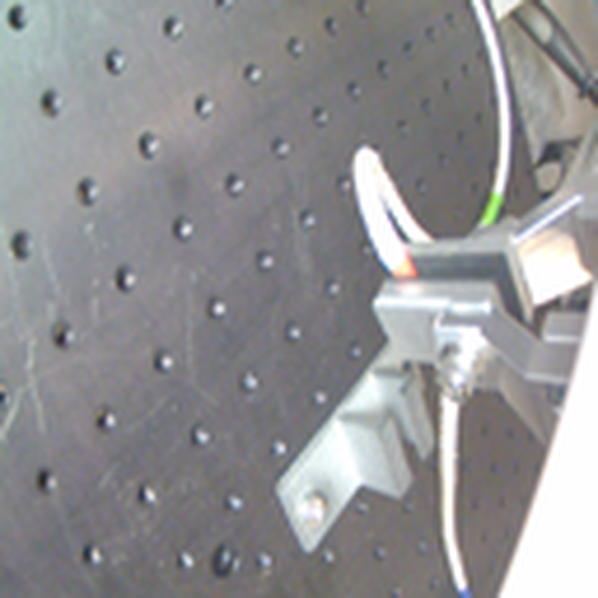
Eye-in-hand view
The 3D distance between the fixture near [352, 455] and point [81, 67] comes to 15.8 cm.
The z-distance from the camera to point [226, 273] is 17.5 cm.
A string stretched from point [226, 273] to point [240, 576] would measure 8.8 cm.
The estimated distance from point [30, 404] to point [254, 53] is 12.5 cm.
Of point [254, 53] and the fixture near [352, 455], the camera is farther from the fixture near [352, 455].
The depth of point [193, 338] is 16.7 cm.
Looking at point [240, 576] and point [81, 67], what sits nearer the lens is point [81, 67].
